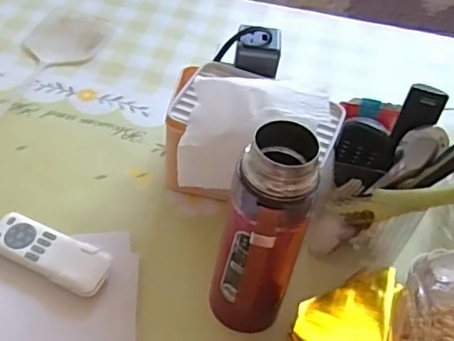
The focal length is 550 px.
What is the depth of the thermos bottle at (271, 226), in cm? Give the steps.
Edge pixels: (291, 122), (236, 331)
Actual span ≈ 17.3 cm
Span in pixels = √((291 − 236)² + (331 − 122)²) = 216 px
Distance from the camera = focal length × actual span / span in pixels = 550 × 17.3 / 216 = 44.1 cm
